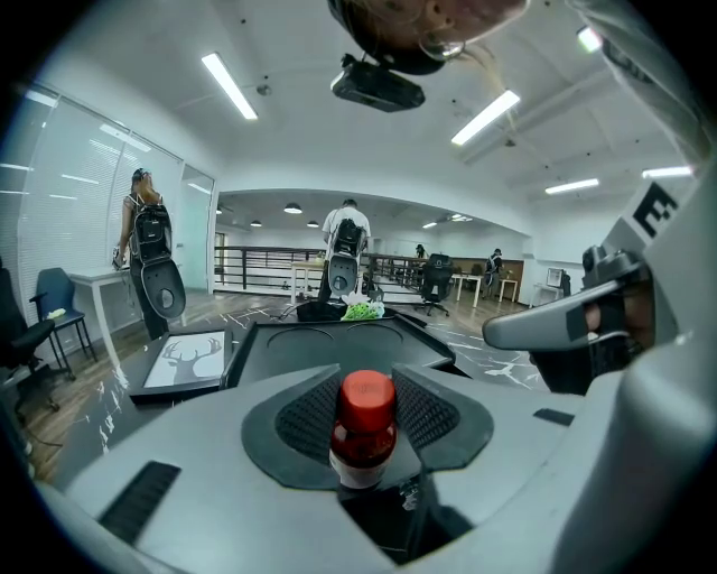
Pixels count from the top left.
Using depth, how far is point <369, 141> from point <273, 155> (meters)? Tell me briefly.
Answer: Around 1.98 m.
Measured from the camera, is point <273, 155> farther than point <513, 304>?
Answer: no
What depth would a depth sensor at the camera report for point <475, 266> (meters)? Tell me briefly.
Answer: 5.36 m from the camera.
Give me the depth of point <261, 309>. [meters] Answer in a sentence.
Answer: The camera is 0.47 m from point <261, 309>.
